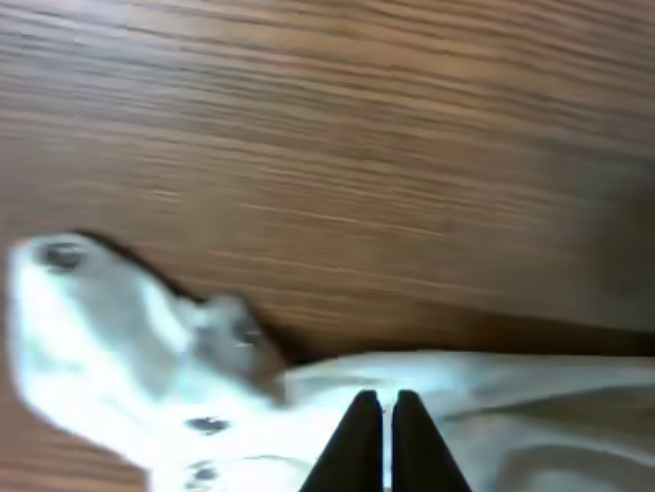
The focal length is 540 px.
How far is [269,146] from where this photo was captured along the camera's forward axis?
0.458ft

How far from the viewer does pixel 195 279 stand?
154 mm

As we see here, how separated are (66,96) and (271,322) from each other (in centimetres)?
7.8

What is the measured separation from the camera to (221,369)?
0.147 meters

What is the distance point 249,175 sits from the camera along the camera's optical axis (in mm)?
143

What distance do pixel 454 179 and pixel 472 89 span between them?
2.3 centimetres

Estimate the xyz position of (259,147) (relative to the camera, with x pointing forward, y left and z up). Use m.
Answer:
(0.140, 0.017, 0.025)

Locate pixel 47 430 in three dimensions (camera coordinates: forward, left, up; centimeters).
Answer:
(17.6, 8.5, -5.6)

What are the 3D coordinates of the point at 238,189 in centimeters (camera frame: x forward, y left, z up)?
(14.4, 2.3, 1.5)

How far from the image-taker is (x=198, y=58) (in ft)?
0.438

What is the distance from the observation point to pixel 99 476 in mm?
181

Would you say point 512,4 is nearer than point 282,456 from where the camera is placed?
Yes

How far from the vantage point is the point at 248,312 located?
6.17 inches

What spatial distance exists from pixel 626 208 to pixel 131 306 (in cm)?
13.6

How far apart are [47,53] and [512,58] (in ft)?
0.372

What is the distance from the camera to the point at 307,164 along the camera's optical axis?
14.0 cm

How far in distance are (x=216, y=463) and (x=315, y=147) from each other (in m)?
0.091

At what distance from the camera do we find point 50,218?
151mm

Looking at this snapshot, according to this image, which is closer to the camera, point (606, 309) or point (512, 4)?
point (512, 4)

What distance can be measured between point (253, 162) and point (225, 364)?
5.4cm
